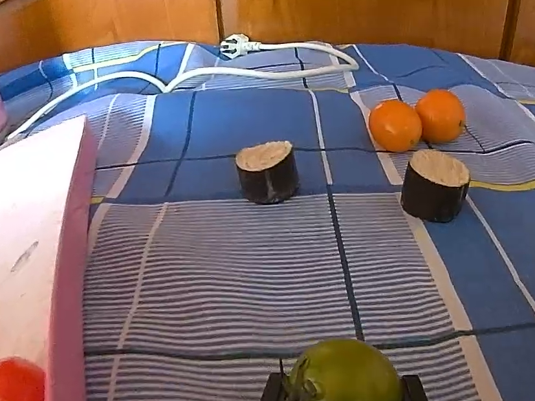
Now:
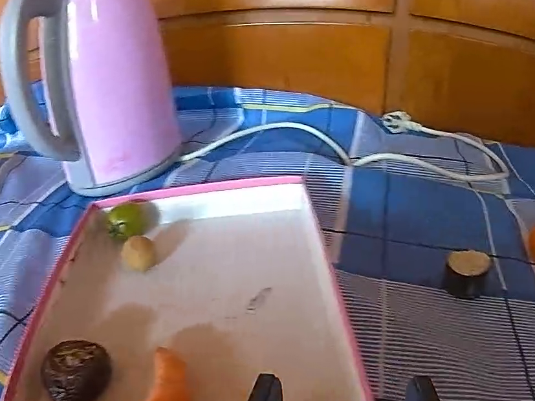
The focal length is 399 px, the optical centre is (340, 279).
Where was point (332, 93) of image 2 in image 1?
[161, 33]
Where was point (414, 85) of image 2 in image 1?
[249, 3]
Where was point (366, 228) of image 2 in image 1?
[163, 153]
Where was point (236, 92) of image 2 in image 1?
[66, 59]
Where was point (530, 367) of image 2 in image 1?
[357, 275]
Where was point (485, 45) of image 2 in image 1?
out of view
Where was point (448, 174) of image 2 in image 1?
[275, 77]
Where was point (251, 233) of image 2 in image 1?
[37, 191]
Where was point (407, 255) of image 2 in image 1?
[203, 170]
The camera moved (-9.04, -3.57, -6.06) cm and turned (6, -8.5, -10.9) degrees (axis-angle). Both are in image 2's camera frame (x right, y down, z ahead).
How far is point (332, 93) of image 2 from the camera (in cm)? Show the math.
Match in image 1: (161, 33)
Lens distortion: too large to triangulate
Depth by eye ≈ 50.4 cm
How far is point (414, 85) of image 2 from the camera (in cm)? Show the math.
Match in image 1: (249, 3)
Lens distortion: too large to triangulate
Depth by eye ≈ 49.0 cm
